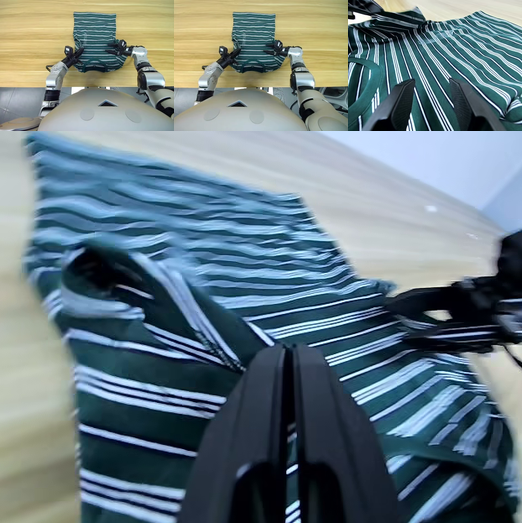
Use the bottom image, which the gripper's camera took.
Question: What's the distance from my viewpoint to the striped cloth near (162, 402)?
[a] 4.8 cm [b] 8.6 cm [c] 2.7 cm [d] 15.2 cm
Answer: [d] 15.2 cm

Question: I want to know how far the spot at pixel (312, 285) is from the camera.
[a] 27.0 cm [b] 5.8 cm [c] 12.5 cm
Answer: [a] 27.0 cm

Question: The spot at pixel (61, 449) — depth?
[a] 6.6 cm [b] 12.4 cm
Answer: [b] 12.4 cm

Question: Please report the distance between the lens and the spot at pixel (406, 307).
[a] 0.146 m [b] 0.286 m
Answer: [b] 0.286 m

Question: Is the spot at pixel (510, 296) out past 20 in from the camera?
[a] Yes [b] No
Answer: [b] No

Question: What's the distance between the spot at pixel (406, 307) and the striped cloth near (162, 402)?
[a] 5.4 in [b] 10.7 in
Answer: [b] 10.7 in

